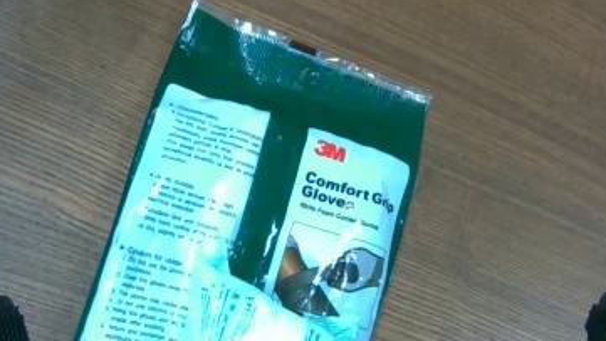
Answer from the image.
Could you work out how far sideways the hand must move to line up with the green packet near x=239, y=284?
Left: 0.034m
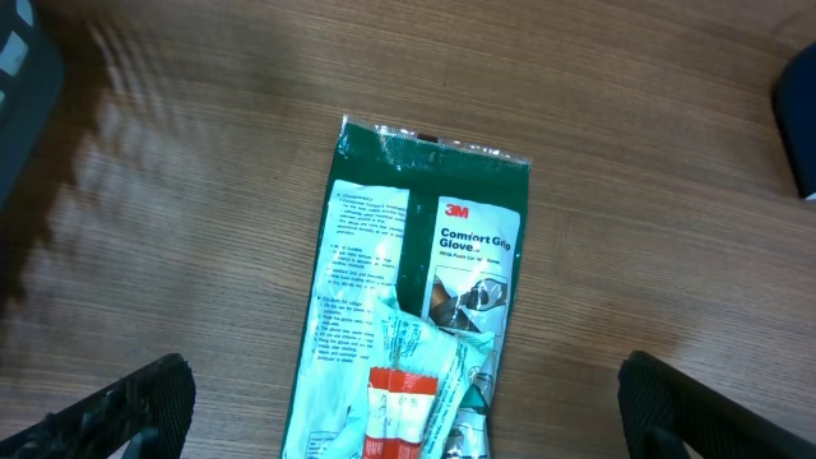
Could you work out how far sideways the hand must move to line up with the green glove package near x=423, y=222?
Right: 0.009m
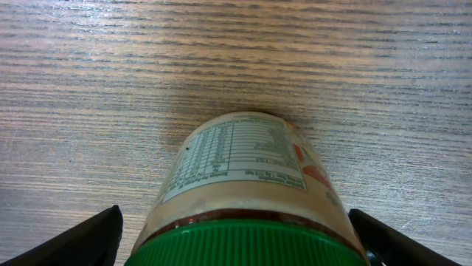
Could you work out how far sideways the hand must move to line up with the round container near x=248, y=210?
Right: 0.004m
